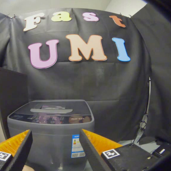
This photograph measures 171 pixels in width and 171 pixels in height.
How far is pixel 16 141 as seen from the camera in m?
0.083

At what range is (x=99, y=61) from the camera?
2.675ft

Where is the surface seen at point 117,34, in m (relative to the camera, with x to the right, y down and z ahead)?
(0.380, -0.593, 0.856)

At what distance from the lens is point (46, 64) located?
0.759 metres

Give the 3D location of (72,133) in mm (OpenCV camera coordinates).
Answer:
(-30, 171, 268)

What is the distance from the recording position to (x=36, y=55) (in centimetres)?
74.9

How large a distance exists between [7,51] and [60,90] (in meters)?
0.688

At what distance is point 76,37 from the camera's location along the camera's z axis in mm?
781

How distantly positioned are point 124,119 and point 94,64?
0.640m

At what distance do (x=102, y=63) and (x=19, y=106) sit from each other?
72.7 centimetres

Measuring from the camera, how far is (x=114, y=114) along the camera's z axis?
0.830m

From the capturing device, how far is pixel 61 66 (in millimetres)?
772

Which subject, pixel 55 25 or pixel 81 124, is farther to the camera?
pixel 55 25

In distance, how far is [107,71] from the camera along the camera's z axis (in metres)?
0.826

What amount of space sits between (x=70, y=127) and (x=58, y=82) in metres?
0.554

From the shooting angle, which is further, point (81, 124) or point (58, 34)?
point (58, 34)

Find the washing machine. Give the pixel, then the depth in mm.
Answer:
(51, 136), 252 mm

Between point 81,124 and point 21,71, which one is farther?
point 21,71
